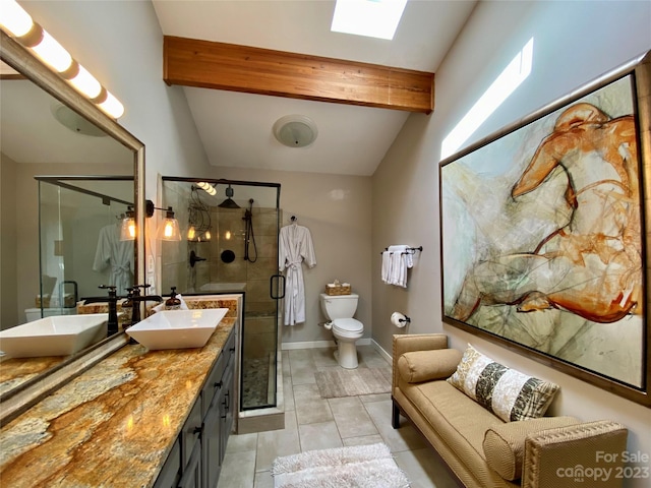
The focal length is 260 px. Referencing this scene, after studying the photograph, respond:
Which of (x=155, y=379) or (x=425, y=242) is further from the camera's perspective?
(x=425, y=242)

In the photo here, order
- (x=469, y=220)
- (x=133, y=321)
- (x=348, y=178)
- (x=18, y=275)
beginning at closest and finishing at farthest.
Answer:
(x=18, y=275) → (x=133, y=321) → (x=469, y=220) → (x=348, y=178)

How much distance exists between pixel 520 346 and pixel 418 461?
1010 millimetres

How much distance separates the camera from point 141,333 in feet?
4.00

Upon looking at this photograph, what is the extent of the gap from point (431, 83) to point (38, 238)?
2835 millimetres

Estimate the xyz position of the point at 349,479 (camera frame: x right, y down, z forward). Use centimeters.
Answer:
(14, 138, 150)

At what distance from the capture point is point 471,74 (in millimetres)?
1862

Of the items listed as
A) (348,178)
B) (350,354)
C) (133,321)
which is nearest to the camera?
(133,321)

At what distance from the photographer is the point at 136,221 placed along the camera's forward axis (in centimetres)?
156

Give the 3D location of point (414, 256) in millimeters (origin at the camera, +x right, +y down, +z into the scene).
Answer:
(890, 127, 2555)

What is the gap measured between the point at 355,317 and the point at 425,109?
2.68 metres

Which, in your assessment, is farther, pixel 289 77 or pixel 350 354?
pixel 350 354

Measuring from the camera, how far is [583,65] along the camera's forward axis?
118 cm

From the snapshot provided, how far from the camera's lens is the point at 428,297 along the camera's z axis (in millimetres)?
2324

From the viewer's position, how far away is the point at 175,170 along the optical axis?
2.19 meters

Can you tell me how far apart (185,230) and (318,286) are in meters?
1.84

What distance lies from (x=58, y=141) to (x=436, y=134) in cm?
244

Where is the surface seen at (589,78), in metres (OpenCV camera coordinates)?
(1.20, -0.75, 1.16)

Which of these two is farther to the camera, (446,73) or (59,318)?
(446,73)

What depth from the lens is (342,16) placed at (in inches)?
75.5

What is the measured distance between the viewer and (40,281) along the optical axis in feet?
3.00

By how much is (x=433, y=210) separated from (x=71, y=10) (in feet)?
8.03

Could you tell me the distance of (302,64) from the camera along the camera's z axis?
2145mm
